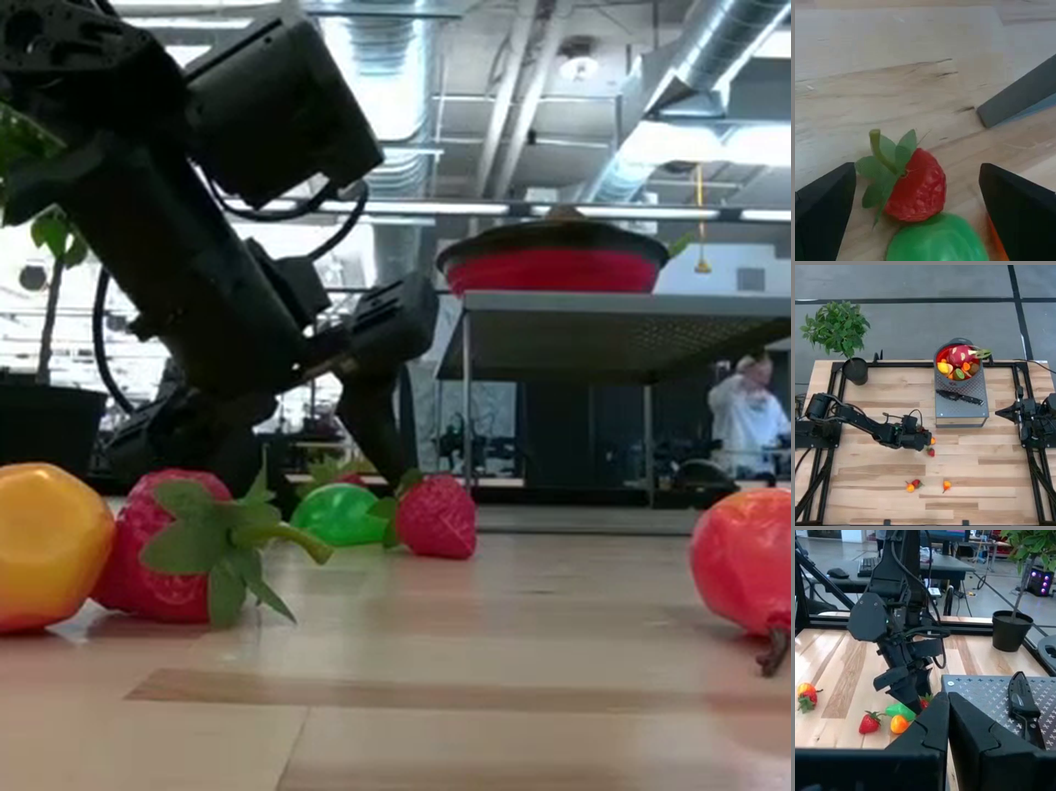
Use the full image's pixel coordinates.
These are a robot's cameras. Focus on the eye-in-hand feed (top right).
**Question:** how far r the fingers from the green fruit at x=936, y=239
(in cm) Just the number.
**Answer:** 2.9

